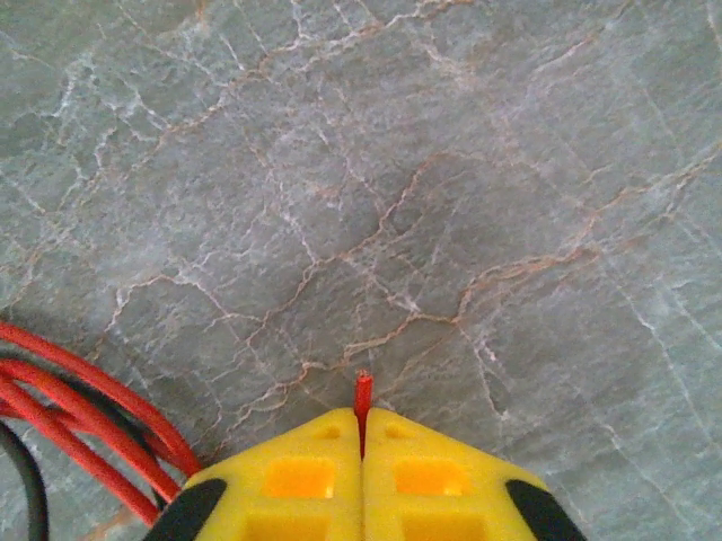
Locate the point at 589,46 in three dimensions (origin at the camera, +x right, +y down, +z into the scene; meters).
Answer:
(0.042, -0.042, 0.082)

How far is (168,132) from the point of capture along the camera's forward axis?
0.299 ft

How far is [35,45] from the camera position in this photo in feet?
0.30

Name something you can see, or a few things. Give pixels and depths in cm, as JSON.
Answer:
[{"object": "desk", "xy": [451, 169], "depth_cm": 8.7}]

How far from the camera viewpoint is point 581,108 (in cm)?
8.4

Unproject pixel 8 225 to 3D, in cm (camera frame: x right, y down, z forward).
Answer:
(-7.9, -0.9, 9.7)

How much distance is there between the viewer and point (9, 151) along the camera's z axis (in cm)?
9.5

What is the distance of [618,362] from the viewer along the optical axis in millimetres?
89

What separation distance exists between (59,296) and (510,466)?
3.89 inches

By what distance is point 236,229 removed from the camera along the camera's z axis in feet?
0.30

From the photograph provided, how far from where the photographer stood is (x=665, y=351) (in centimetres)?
8.8

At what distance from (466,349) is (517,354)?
1.0 cm

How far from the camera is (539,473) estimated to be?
0.09m

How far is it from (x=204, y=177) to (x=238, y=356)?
1.53 inches

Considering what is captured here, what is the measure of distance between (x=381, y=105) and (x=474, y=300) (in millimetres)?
43
